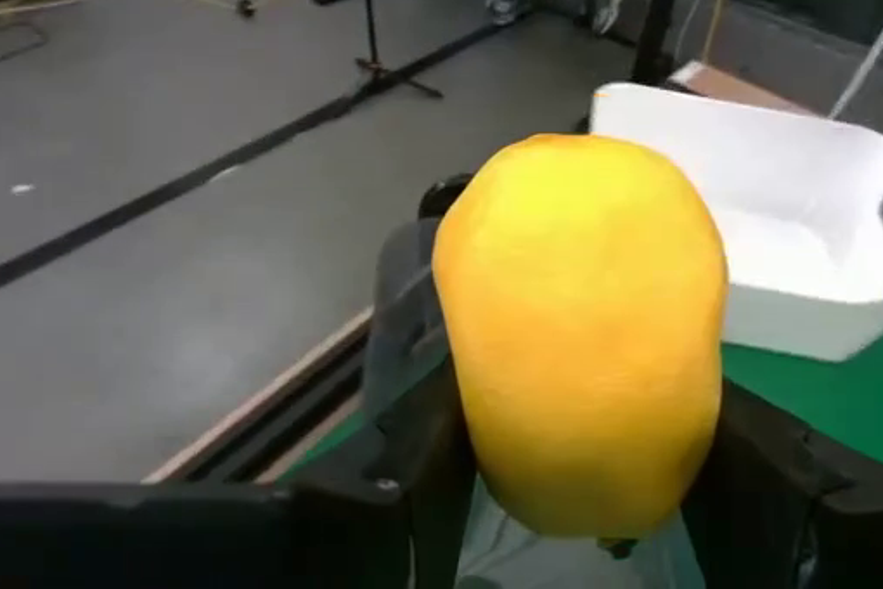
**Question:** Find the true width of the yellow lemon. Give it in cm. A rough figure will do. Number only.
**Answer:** 4

